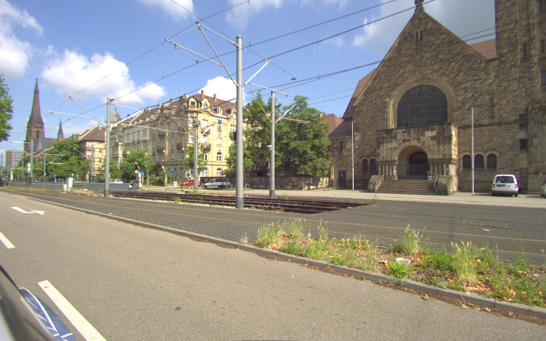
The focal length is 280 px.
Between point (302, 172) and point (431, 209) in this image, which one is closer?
point (431, 209)

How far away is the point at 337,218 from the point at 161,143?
2709 inches

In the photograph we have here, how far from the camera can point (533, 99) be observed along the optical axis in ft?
86.6

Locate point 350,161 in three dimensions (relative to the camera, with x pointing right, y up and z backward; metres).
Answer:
(10.94, 1.07, -38.04)

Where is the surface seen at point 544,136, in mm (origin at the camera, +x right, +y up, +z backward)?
(24759, 2906, -25522)

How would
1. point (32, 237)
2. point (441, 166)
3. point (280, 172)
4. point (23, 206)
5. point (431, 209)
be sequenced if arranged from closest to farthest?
point (32, 237) → point (431, 209) → point (23, 206) → point (441, 166) → point (280, 172)

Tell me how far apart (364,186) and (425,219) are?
28876 millimetres

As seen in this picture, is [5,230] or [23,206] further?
[23,206]

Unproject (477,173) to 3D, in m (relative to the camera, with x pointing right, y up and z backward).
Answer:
(21.34, -0.38, -28.99)

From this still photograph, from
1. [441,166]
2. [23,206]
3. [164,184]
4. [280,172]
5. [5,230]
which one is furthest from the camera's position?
[164,184]

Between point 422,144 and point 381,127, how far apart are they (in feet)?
23.3

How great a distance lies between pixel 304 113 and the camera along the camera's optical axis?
36.7 m

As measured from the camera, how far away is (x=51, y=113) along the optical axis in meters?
19.4

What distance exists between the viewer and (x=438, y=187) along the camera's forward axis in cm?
2697

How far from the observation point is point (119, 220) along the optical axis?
363 inches

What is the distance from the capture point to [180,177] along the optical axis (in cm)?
6451

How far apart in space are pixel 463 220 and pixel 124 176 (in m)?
72.2

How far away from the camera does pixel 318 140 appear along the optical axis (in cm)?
3688

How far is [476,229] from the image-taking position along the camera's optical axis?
23.3ft

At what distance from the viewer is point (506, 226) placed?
753 cm

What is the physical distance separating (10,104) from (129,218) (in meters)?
63.1

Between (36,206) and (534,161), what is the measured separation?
38690 millimetres
